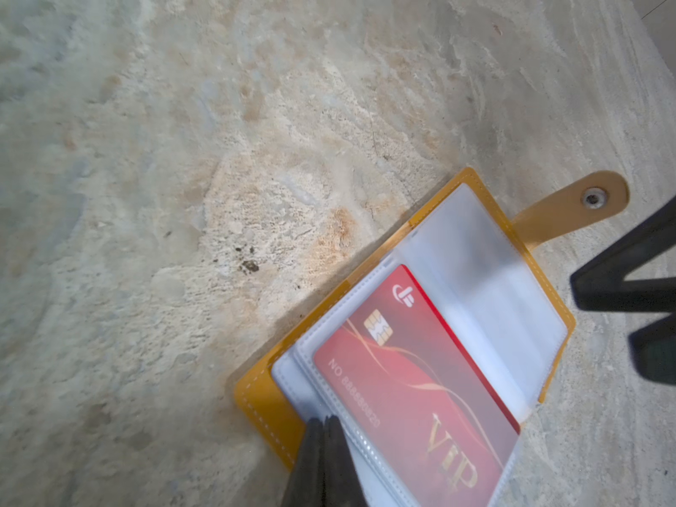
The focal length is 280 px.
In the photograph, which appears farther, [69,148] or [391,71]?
[391,71]

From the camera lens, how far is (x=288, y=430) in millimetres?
92

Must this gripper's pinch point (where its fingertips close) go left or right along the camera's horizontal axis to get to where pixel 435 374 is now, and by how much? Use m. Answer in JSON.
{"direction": "right", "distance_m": 0.045}

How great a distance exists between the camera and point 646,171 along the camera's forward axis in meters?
0.29

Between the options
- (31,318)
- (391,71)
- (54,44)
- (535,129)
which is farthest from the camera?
(535,129)

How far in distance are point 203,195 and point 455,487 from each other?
0.456ft

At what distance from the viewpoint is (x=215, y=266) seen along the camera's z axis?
100mm

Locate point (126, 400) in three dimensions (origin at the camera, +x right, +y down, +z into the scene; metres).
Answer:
(-0.064, 0.041, 0.079)

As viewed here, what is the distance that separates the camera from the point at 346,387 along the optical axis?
97mm

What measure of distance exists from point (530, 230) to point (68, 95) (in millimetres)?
213

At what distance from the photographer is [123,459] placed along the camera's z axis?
2.95 inches

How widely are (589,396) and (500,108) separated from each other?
0.18 metres

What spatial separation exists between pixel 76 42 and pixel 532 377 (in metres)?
0.23

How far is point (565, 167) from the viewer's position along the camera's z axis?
0.741 feet

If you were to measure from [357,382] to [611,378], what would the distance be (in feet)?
0.61

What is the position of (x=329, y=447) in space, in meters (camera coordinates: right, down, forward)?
(-0.003, 0.050, 0.075)

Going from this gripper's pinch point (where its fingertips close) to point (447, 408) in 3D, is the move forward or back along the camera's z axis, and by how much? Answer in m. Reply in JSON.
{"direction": "forward", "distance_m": 0.020}

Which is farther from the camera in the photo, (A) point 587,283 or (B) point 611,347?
(B) point 611,347

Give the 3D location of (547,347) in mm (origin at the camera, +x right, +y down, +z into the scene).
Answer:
(111, 48, 155)

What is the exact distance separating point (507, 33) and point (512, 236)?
0.18m

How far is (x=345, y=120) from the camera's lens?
0.478 feet

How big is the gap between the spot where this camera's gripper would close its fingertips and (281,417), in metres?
0.01

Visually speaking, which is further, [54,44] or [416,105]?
[416,105]

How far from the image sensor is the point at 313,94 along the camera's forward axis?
141 mm

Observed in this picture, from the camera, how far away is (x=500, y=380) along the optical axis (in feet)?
0.44

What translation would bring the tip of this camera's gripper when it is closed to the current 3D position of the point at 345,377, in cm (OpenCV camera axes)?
(0.8, -1.5, 0.7)

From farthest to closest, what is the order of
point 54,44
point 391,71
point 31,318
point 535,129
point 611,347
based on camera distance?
point 535,129 > point 611,347 > point 391,71 > point 54,44 > point 31,318
